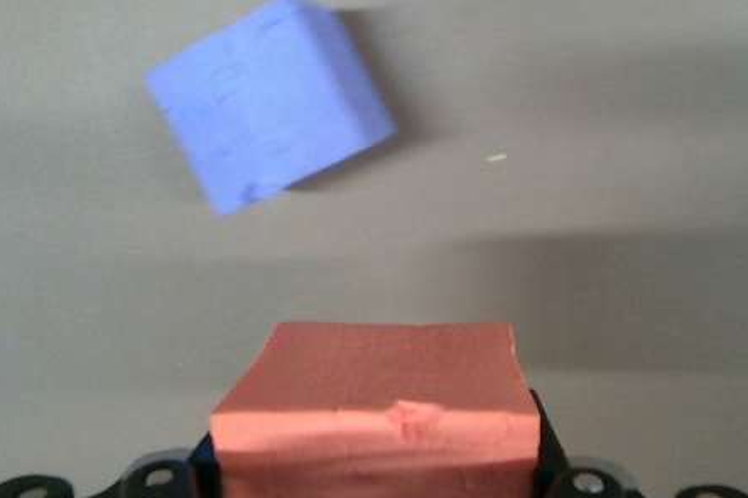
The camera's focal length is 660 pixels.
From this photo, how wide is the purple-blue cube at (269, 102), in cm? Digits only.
7.9
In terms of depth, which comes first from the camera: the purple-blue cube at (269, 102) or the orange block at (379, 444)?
orange block
